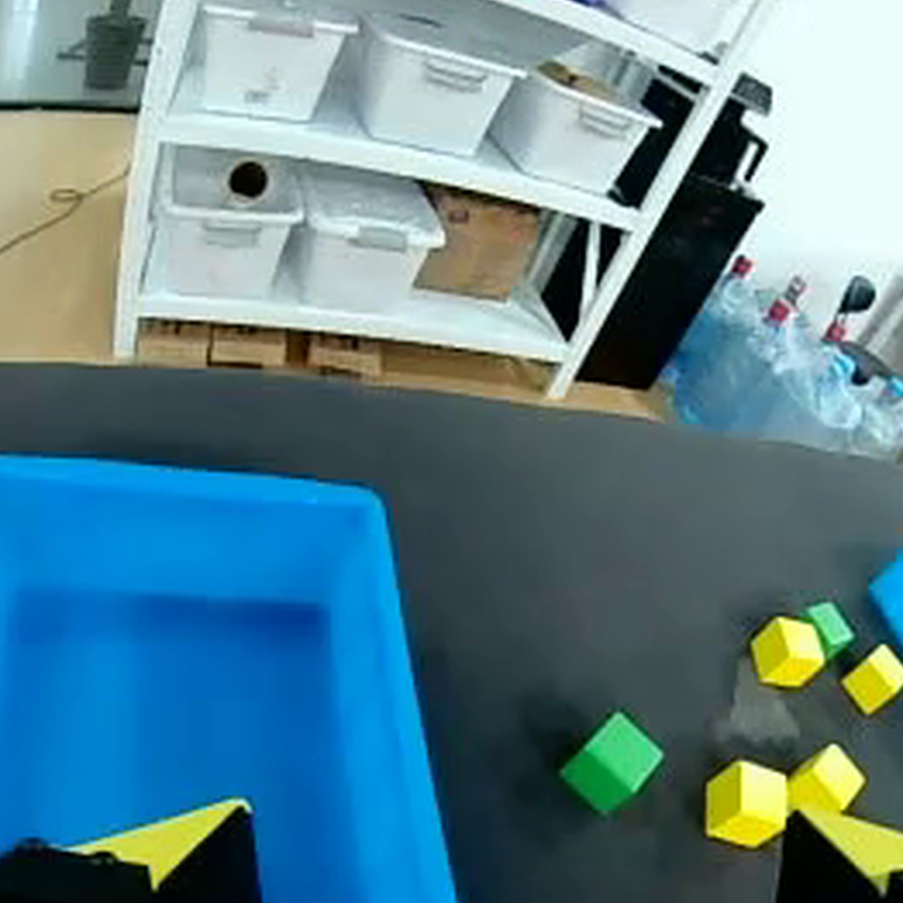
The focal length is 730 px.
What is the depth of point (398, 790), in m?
0.227
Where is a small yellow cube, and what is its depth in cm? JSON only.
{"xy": [877, 680], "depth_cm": 42.8}
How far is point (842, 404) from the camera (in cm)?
170.3
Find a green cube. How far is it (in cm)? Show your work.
Position in the image: (615, 759)
Opposite edges: (581, 795), (642, 734)
Apparent size = sqrt((642 - 581)^2 + (795 - 734)^2) = 86 px
True size: about 3.9 cm
Depth = focal length * true size / apparent size = 730 * 3.9 / 86 = 33.1 cm
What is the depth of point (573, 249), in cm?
182.4
